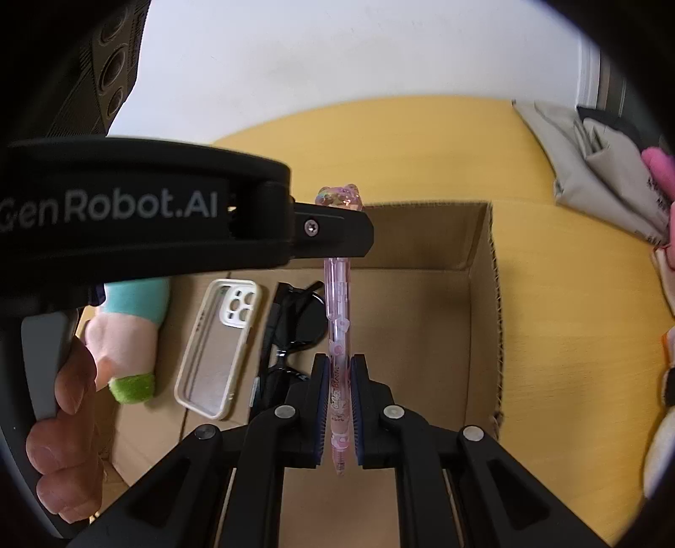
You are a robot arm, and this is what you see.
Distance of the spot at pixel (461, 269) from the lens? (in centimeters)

22.9 centimeters, roughly.

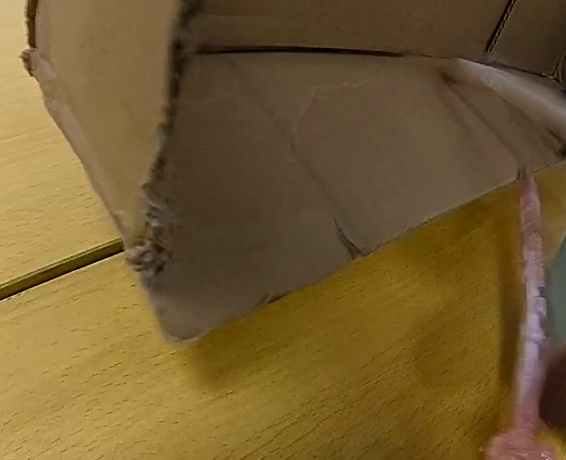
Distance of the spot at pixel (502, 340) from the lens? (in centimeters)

18.1 centimeters, roughly.

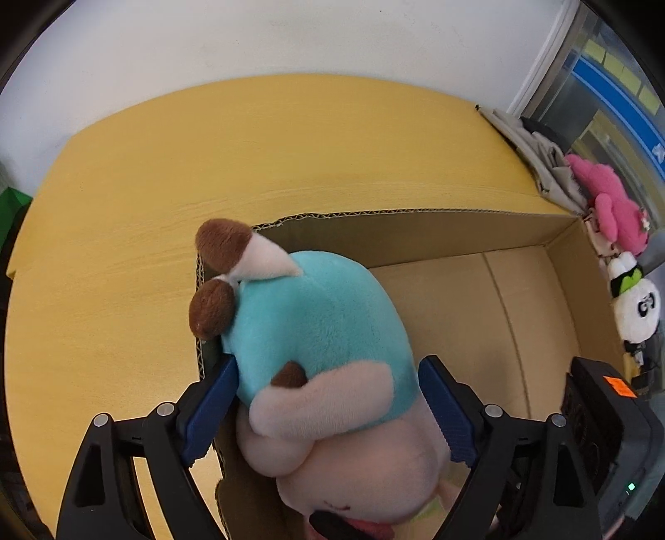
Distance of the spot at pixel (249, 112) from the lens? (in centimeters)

35.2 centimeters, roughly.

